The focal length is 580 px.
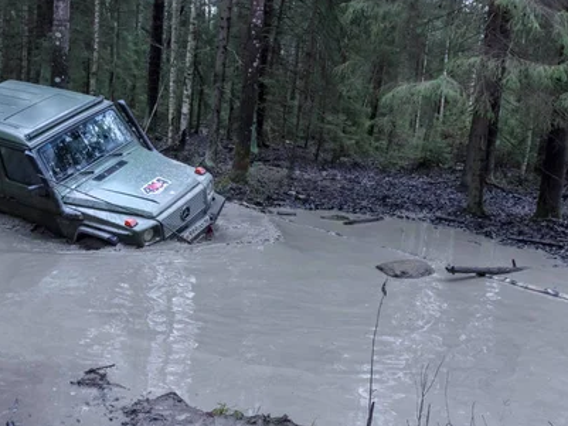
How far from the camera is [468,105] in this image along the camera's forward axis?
11.0m

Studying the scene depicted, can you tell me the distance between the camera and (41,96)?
331 inches

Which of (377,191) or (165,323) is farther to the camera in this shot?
(377,191)

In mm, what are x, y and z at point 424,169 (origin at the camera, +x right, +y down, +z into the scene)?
(6059, -1915, 25092)

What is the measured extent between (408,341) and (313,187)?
1125 centimetres

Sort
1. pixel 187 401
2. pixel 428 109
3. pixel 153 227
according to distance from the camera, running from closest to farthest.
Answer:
1. pixel 187 401
2. pixel 153 227
3. pixel 428 109

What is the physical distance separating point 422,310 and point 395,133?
20.1 meters

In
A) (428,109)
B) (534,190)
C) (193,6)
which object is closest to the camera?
(428,109)

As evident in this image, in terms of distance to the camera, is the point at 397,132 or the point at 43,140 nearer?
the point at 43,140

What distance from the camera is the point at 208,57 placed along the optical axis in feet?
86.7

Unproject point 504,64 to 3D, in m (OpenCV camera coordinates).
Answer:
(4.13, -2.79, 10.81)

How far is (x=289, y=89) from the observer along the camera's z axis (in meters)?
19.4

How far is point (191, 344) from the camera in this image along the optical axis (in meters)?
5.02

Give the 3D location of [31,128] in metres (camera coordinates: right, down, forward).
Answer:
(-3.35, -1.13, 7.50)

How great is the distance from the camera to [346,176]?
20.9 meters

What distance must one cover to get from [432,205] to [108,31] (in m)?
20.4

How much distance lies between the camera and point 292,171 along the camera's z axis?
1725cm

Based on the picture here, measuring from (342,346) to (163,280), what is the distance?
2286 mm

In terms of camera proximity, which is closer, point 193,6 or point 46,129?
point 46,129

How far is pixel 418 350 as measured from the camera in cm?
552

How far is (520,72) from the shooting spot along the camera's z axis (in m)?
10.8

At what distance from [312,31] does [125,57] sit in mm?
17546

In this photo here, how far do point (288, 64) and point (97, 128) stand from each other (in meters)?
15.2
